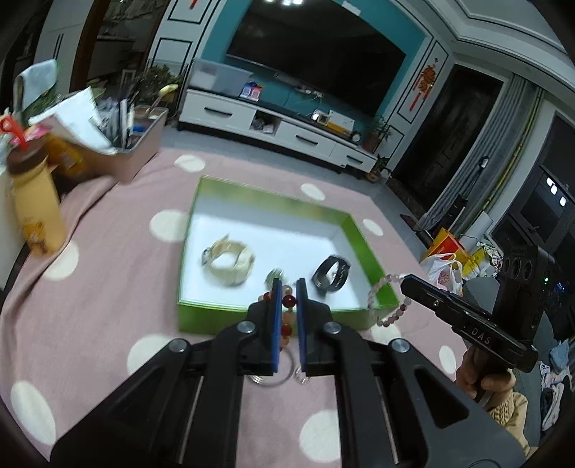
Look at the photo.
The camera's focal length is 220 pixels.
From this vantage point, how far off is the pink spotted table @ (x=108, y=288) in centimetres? 18.6
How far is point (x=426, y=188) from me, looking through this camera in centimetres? 263.8
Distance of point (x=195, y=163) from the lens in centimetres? 45.1
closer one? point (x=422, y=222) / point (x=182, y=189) point (x=182, y=189)
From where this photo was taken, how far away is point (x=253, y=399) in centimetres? 17.5
